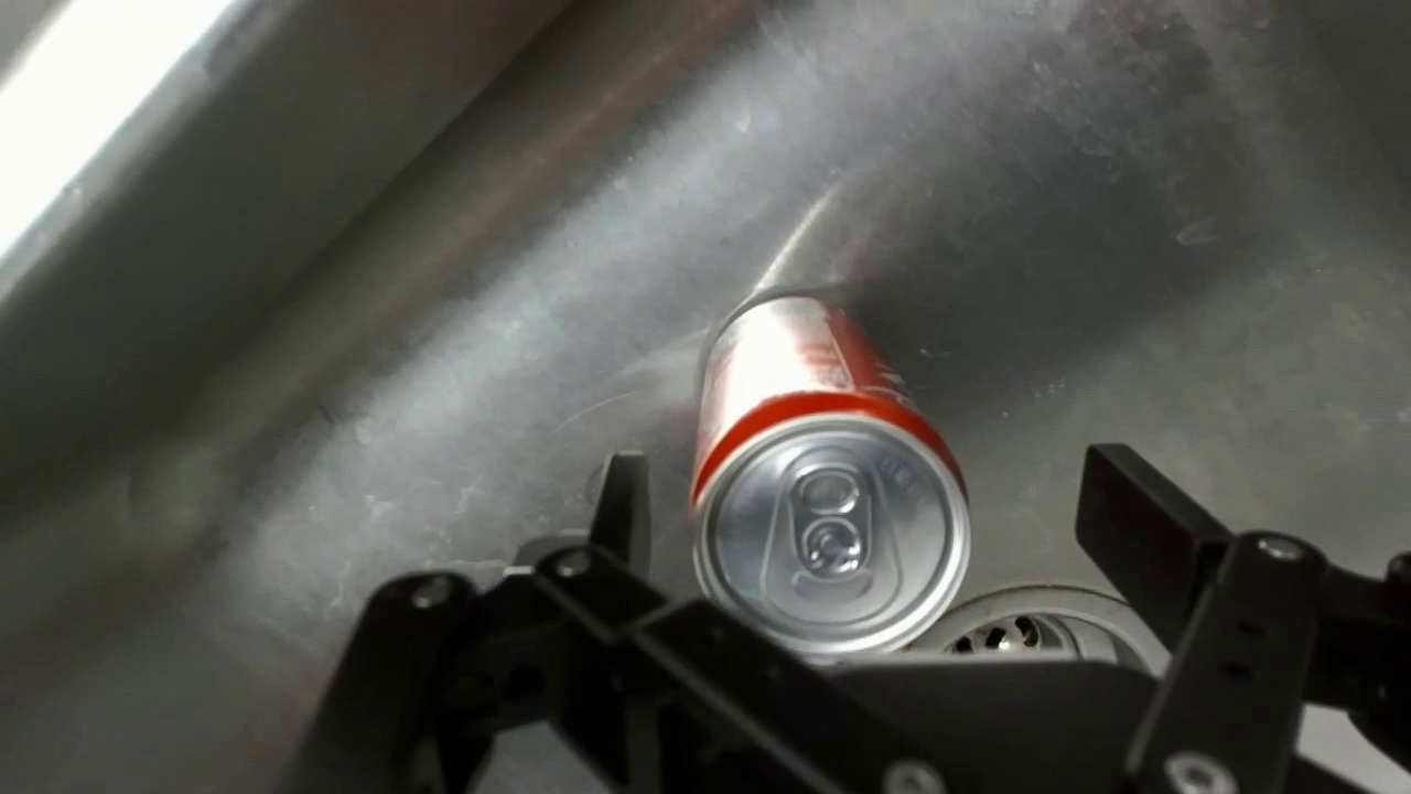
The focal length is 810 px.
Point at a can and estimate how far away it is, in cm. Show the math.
Position in the image: (830, 516)
Edges: (693, 476), (960, 476)
Apparent span = 960 - 693 = 267 px
True span ≈ 5.2 cm
Depth = focal length · true span / apparent span = 810 · 5.2 / 267 = 15.8 cm
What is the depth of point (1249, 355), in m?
0.240
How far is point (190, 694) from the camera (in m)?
0.235
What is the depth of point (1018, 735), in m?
0.086
